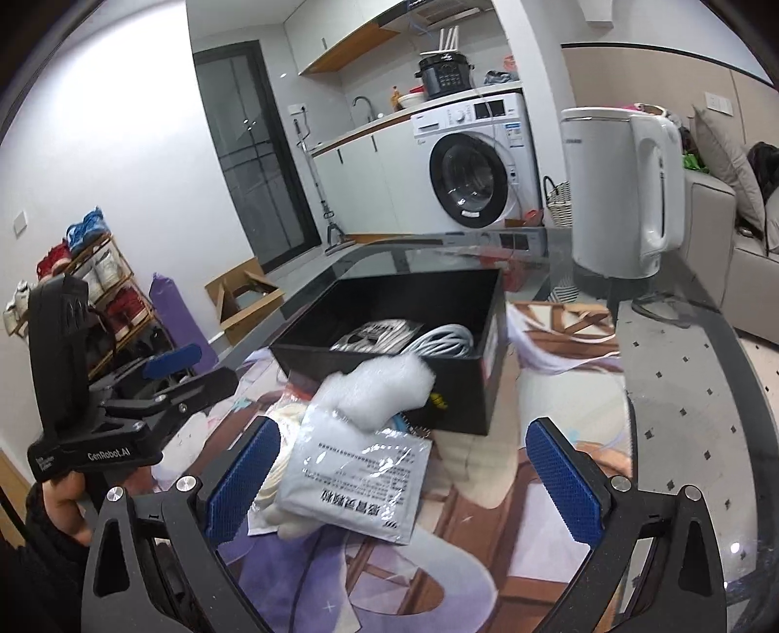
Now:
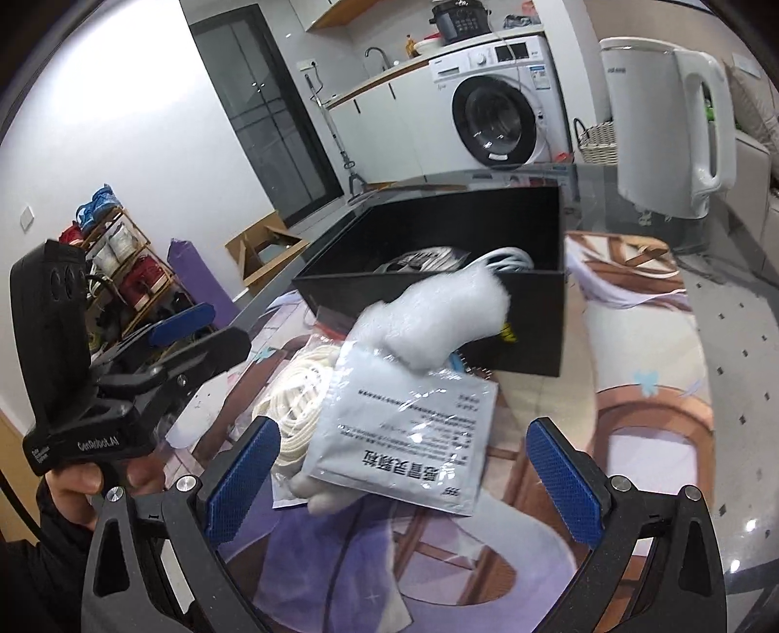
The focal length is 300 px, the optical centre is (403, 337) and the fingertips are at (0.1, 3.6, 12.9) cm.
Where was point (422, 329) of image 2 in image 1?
[366, 401]
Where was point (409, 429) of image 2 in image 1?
[358, 475]
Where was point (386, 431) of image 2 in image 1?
[339, 475]
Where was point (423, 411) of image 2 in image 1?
[369, 461]
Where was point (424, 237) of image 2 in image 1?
[382, 311]
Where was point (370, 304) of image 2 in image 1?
[331, 373]
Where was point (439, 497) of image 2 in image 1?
[381, 528]
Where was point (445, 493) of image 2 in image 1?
[386, 525]
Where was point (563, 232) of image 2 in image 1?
[499, 310]
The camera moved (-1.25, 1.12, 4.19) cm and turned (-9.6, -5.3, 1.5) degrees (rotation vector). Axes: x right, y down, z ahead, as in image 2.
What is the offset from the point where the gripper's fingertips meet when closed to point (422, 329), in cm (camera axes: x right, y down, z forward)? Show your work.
Same point in image 1: (366, 401)
Lens distortion: small
Without the rotation = (366, 401) rotated by (9.6, 5.3, -1.5) degrees = (395, 350)
Parallax in x = 395 - 422 = -27 px
Pixels from centre = 395 - 403 = -8 px
Depth = (focal length * move right - pixels from centre * move ahead) / parallax = (300 * (-1.25) - (-8) * 4.19) / (-27) = (-375 - (-33.52)) / (-27) = -341.48 / (-27) = 12.6 cm
Right of the camera = (x - centre x) * depth / focal length = (422 - 403) * 12.6 / 300 = 0.8 cm
Down from the camera = (y - centre y) * depth / focal length = (329 - 337) * 12.6 / 300 = -0.3 cm
From the fingertips = (right, down, depth) - fingertips = (0.8, -0.3, 12.6) - (0.1, 3.6, 12.9) = (0.7, -3.9, -0.3) cm
Would the fingertips close on that exact spot? no
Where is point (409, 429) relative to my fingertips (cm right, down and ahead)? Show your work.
Same point in image 1: (358, 475)
Lens distortion: too large to triangulate
Estimated depth ~ 13.3 cm
Right of the camera = (x - centre x) * depth / focal length = (409 - 403) * 13.3 / 300 = 0.3 cm
Down from the camera = (y - centre y) * depth / focal length = (429 - 337) * 13.3 / 300 = 4.1 cm
From the fingertips = (right, down, depth) - fingertips = (0.3, 4.1, 13.3) - (0.1, 3.6, 12.9) = (0.2, 0.5, 0.4) cm
Would the fingertips close on that exact spot? yes
